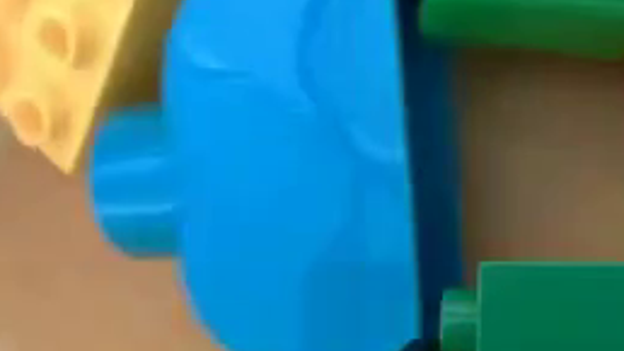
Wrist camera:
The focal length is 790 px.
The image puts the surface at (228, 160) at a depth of 11.5 centimetres.
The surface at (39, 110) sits 14.1 centimetres from the camera.
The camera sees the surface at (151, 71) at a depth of 14.0 centimetres.
